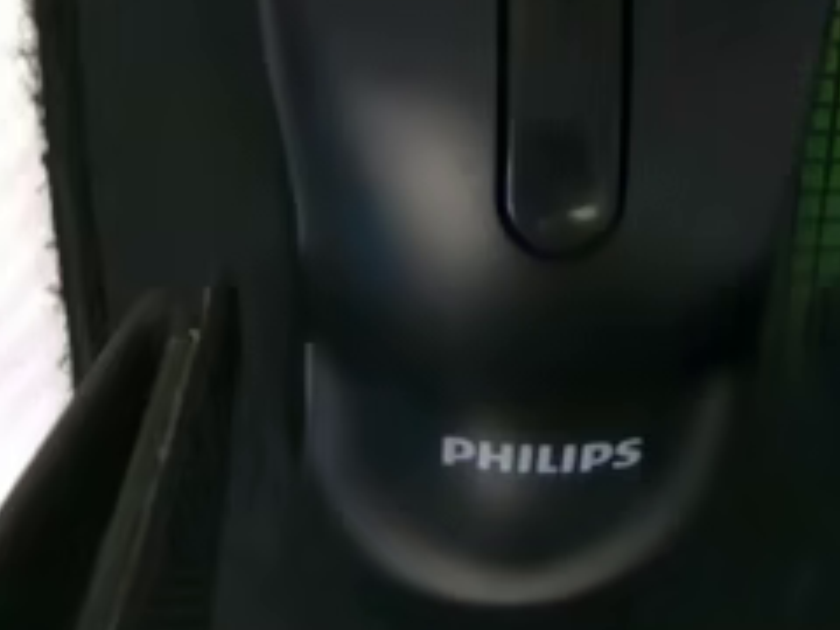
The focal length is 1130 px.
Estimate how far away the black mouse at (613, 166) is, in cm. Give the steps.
Physical size ≈ 4.8 cm
Edges: (292, 166), (796, 166)
Apparent size = 796 - 292 = 504 px
Distance = focal length × physical size / apparent size = 1130 × 4.8 / 504 = 10.8 cm
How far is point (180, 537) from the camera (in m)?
0.099
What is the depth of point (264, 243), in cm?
14.1
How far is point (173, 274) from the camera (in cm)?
14.2
